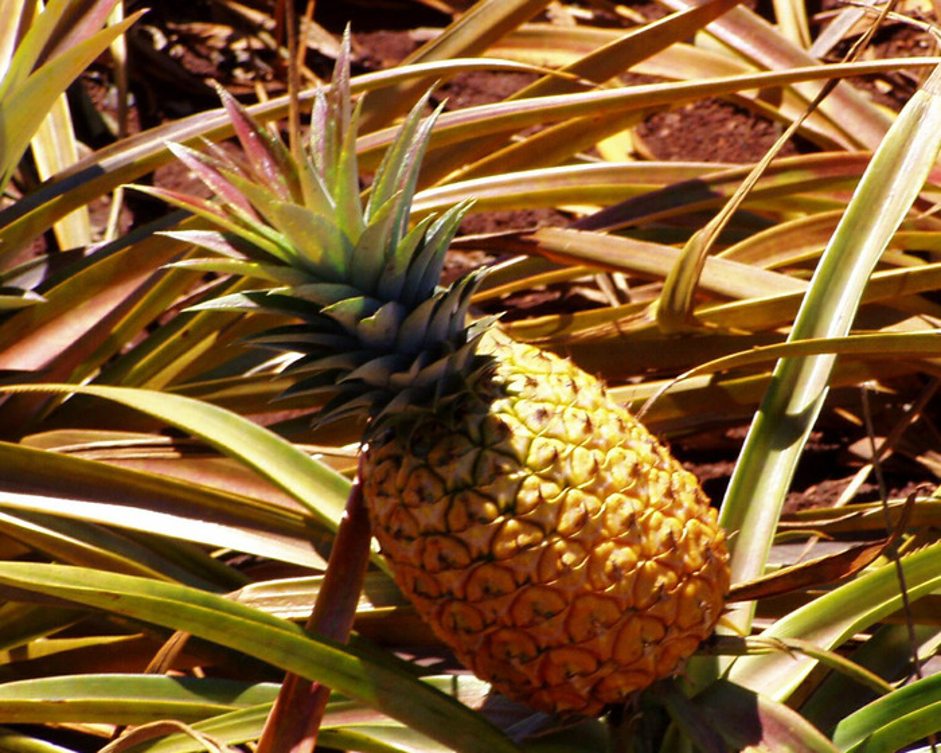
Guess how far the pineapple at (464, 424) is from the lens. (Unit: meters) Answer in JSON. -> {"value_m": 0.594}
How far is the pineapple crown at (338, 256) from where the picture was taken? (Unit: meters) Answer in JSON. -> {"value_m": 0.599}
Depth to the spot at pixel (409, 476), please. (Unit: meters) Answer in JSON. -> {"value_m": 0.590}
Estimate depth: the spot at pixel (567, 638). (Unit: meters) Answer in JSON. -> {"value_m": 0.586}
